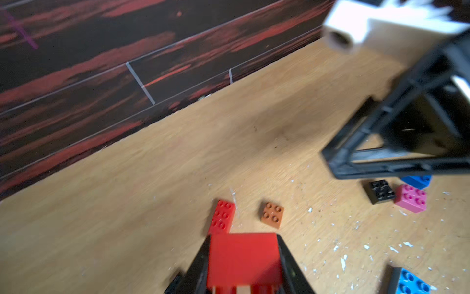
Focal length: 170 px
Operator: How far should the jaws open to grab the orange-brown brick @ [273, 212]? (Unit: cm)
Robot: The orange-brown brick @ [273, 212]: about 3.1 cm.
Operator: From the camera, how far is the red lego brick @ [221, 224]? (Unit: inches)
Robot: About 10.8 in.
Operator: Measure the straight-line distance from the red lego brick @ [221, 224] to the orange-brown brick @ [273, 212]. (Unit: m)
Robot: That's roughly 0.088 m.
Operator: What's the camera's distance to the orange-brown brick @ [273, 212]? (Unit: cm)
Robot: 27.4 cm from the camera.
